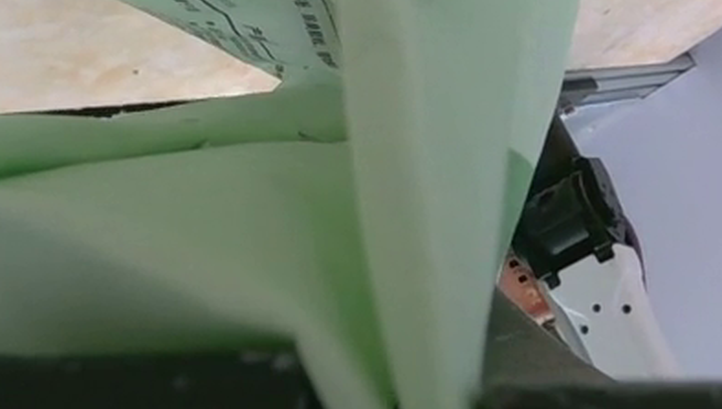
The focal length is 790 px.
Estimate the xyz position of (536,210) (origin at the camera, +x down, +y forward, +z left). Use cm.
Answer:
(0.4, 62.3, -13.9)

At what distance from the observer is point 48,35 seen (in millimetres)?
288

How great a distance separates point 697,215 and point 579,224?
0.363 metres

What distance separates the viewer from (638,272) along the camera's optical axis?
0.606 meters

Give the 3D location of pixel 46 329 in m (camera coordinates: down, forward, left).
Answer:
(0.010, 0.071, 0.027)

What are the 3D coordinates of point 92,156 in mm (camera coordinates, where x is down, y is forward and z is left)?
(-6, 90, 30)

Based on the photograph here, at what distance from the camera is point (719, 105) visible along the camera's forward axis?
0.849 metres

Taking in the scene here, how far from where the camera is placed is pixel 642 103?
2.996 ft

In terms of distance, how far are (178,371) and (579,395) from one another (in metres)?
0.017

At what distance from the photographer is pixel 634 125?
36.48 inches

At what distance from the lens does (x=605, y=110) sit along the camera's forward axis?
2.995ft

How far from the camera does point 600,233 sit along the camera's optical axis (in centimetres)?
59.9

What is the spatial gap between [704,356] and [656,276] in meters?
0.105

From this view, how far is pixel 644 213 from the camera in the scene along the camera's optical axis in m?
0.942

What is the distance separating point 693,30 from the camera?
2.363ft
